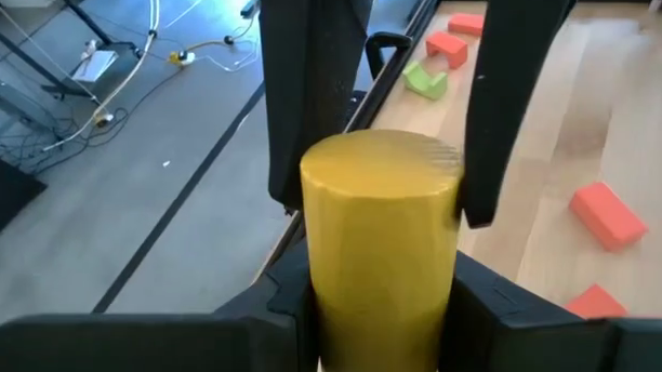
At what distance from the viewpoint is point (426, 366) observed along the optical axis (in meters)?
0.078

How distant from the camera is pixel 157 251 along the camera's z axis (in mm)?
1618

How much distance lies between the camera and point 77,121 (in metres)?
2.518

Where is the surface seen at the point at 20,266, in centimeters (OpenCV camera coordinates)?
(-163.4, 42.4, 185.2)

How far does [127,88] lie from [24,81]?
3.219 feet

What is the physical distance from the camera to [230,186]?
1.705 metres

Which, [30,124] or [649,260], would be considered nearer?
[649,260]

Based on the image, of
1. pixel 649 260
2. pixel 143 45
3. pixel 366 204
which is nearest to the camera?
pixel 366 204

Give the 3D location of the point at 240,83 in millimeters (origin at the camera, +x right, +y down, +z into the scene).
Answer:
(-555, -628, 2174)

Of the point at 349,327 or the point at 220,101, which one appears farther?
the point at 220,101

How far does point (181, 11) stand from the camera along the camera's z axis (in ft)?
9.932

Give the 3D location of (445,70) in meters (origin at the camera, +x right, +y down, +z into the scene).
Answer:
(0.176, -0.178, 0.538)

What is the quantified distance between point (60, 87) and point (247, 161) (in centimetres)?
194.2

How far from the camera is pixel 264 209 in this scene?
1.555 metres

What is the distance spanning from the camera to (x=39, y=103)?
2.675m

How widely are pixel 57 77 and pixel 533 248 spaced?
343.1cm

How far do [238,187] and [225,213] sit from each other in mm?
142

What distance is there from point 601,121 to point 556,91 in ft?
0.233

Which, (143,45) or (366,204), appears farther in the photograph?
(143,45)

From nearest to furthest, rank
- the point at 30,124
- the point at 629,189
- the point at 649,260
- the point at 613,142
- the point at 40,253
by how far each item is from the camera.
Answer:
the point at 649,260, the point at 629,189, the point at 613,142, the point at 40,253, the point at 30,124

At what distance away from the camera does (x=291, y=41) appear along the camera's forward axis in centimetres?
7.3

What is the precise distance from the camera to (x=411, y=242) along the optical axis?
0.205ft

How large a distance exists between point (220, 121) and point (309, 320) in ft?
6.856
